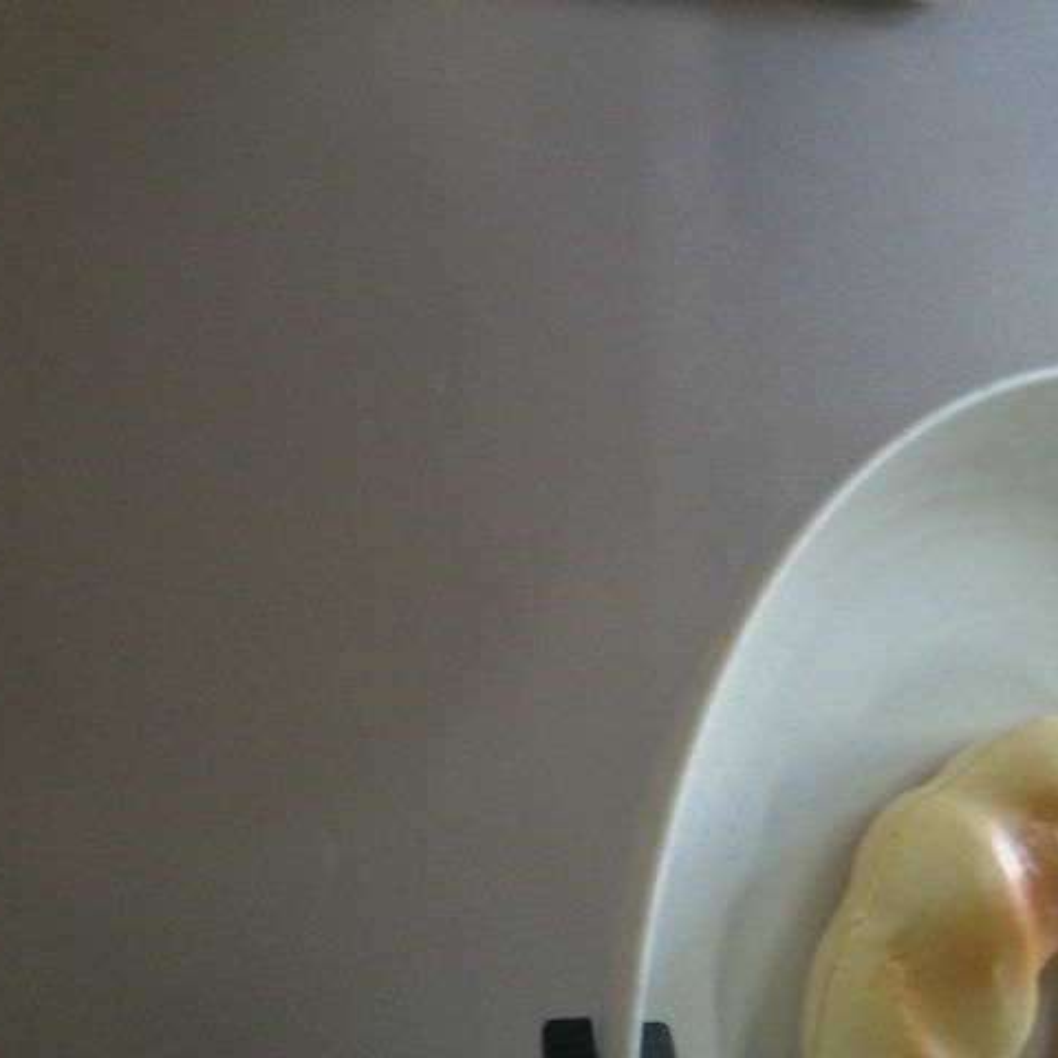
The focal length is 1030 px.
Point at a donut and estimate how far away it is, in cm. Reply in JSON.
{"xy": [1001, 860], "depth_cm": 18.4}
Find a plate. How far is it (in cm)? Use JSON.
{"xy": [1030, 560], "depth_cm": 20.8}
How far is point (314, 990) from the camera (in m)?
0.322
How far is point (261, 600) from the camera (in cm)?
31.1
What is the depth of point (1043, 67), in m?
0.435
